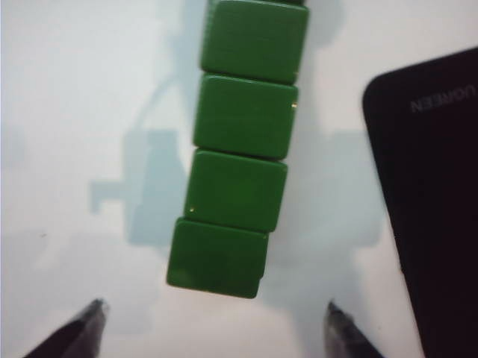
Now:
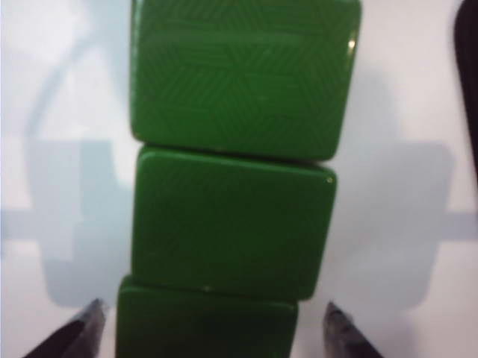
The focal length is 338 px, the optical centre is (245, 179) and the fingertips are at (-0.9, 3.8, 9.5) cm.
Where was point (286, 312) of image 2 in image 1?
[261, 238]
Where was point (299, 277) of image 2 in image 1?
[268, 218]
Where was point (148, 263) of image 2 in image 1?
[194, 208]
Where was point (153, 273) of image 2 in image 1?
[196, 213]
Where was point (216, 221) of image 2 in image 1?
[228, 187]
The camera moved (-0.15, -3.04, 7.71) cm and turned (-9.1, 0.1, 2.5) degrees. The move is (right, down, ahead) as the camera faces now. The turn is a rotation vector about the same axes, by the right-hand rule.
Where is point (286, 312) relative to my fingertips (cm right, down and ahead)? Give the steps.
Match in image 1: (261, 238)
Lens distortion: small
With the camera's turn undone = (261, 238) rotated by (9.1, -0.1, -2.5) degrees = (262, 183)
Parallax in y = 183 - 312 = -129 px
Pixels from centre = 183 - 179 = 4 px
Depth = (focal length * move down - pixels from centre * move ahead) / parallax = (338 * (-3.04) - 4 * 7.71) / (-129) = (-1027.52 - 30.84) / (-129) = -1058.36 / (-129) = 8.2 cm
Right of the camera = (x - centre x) * depth / focal length = (286 - 245) * 8.2 / 338 = 1.0 cm
Down from the camera = (y - centre y) * depth / focal length = (312 - 179) * 8.2 / 338 = 3.2 cm
Offset = (right, down, depth) - fingertips = (1.0, 3.2, 8.2) - (-0.9, 3.8, 9.5) = (1.9, -0.6, -1.3) cm
Between the fingers? maybe
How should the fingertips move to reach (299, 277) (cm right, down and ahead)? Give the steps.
Match in image 1: (268, 218)
Lens distortion: small
With the camera's turn undone = (268, 218) rotated by (9.1, -0.1, -2.5) degrees = (268, 163)
Parallax in y = 163 - 277 = -114 px
Pixels from centre = 163 - 179 = -16 px
Depth = (focal length * move down - pixels from centre * move ahead) / parallax = (338 * (-3.04) - (-16) * 7.71) / (-114) = (-1027.52 - (-123.36)) / (-114) = -904.16 / (-114) = 7.9 cm
Right of the camera = (x - centre x) * depth / focal length = (299 - 245) * 7.9 / 338 = 1.3 cm
Down from the camera = (y - centre y) * depth / focal length = (277 - 179) * 7.9 / 338 = 2.3 cm
Offset = (right, down, depth) - fingertips = (1.3, 2.3, 7.9) - (-0.9, 3.8, 9.5) = (2.2, -1.5, -1.6) cm
Between the fingers? no
